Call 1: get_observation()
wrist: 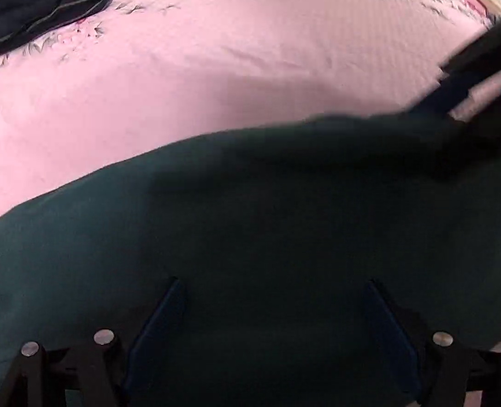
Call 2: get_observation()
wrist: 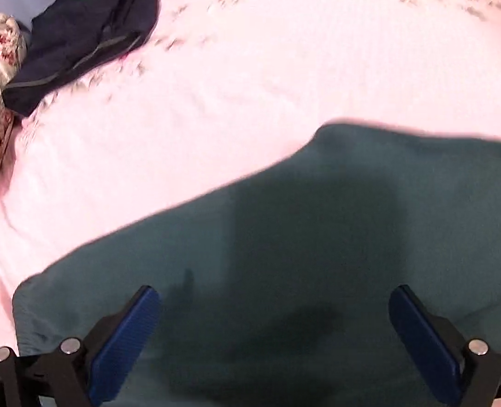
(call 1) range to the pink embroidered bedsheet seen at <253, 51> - 203 mm
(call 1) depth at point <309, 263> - 118 mm
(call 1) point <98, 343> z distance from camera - 67 mm
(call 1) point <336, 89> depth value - 185 mm
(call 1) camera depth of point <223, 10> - 235 mm
